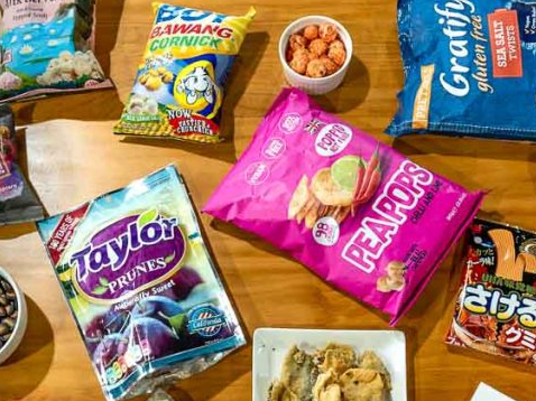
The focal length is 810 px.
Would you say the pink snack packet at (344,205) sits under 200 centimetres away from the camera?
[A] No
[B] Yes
[B]
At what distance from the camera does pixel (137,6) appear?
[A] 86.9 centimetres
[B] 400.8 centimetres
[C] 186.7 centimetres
[A]
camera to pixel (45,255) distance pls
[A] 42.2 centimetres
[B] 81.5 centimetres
[B]
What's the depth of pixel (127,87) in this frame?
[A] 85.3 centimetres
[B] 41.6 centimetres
[A]
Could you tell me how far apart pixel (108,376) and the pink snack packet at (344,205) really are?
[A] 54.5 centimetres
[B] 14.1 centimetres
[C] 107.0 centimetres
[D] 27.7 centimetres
[D]
